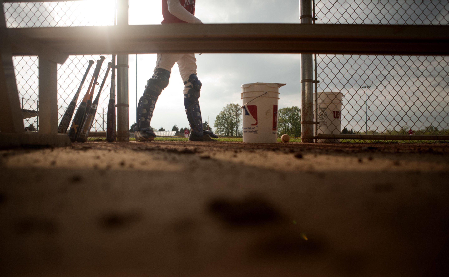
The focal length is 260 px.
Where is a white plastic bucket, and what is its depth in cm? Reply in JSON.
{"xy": [260, 112], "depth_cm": 189.0}
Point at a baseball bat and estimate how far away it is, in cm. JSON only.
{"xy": [111, 107], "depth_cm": 188.8}
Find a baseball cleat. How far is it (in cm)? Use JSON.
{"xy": [202, 137], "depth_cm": 210.1}
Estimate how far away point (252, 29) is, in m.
1.07
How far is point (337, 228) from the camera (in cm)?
51.8
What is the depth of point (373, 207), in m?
0.54
